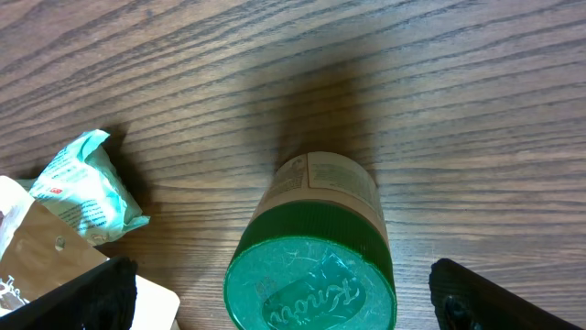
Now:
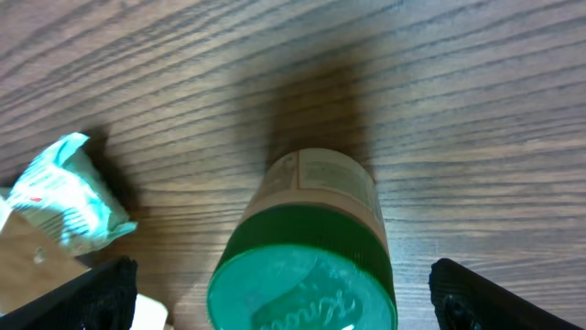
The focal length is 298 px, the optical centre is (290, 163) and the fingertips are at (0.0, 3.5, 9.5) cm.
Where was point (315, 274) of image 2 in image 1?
[324, 264]
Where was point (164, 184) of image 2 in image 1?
[176, 181]
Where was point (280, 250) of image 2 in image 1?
[293, 242]
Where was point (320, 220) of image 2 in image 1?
[328, 216]
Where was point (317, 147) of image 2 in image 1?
[324, 150]
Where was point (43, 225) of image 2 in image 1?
[61, 216]
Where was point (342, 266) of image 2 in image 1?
[349, 257]
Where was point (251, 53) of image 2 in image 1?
[266, 62]
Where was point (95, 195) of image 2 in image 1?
[113, 189]
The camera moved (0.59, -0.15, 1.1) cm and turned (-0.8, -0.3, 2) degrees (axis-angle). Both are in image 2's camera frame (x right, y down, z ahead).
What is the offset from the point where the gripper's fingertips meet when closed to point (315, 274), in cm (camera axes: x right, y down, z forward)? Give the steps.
In image 1: (324, 264)
Lens distortion: small
Without the rotation = (324, 264) rotated by (0.8, 0.3, -2) degrees = (329, 258)
Parallax in y = 258 - 274 = -16 px
Pixels from centre = 258 - 163 = 95 px
Depth = (focal length * move down - pixels from centre * move ahead) / parallax = (298 * (-0.15) - 95 * 1.1) / (-16) = (-44.7 - 104.5) / (-16) = -149.2 / (-16) = 9.3 cm
Right of the camera = (x - centre x) * depth / focal length = (315 - 290) * 9.3 / 298 = 0.8 cm
Down from the camera = (y - centre y) * depth / focal length = (274 - 163) * 9.3 / 298 = 3.5 cm
Offset = (right, down, depth) - fingertips = (0.8, 3.5, 9.3) - (0.0, 3.5, 9.5) = (0.8, 0.0, -0.2) cm
Is that point where the fingertips would close? yes
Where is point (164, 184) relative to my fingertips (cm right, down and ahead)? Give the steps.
In image 1: (176, 181)
Lens distortion: small
Without the rotation = (176, 181) rotated by (0.8, 0.3, -2) degrees = (179, 181)
Parallax in x = 179 - 164 = 15 px
Pixels from centre = 179 - 290 = -111 px
Depth = (focal length * move right - pixels from centre * move ahead) / parallax = (298 * 0.59 - (-111) * 1.1) / 15 = (175.82 - (-122.1)) / 15 = 297.92 / 15 = 19.9 cm
Right of the camera = (x - centre x) * depth / focal length = (164 - 290) * 19.9 / 298 = -8.4 cm
Down from the camera = (y - centre y) * depth / focal length = (184 - 163) * 19.9 / 298 = 1.4 cm
Offset = (right, down, depth) - fingertips = (-8.4, 1.4, 19.9) - (0.0, 3.5, 9.5) = (-8.4, -2.1, 10.4) cm
Is that point where the fingertips would close? no
